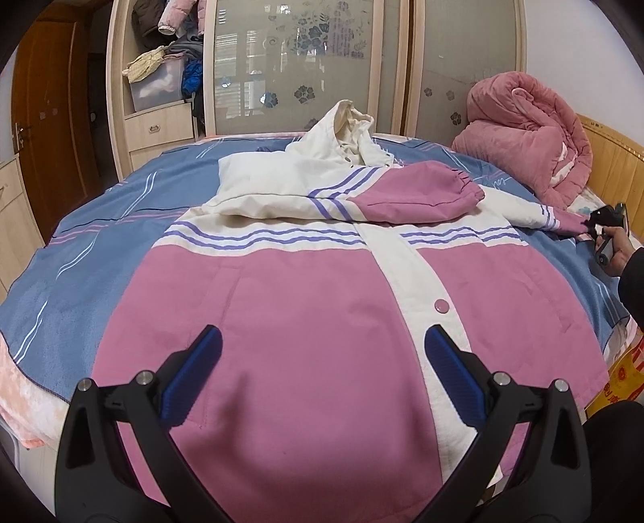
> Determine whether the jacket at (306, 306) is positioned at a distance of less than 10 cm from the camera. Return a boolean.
False
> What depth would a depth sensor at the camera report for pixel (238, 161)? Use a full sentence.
In camera coordinates, pixel (238, 161) has a depth of 35.5 cm.
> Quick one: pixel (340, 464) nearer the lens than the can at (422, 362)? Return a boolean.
I can't find the can in this picture.
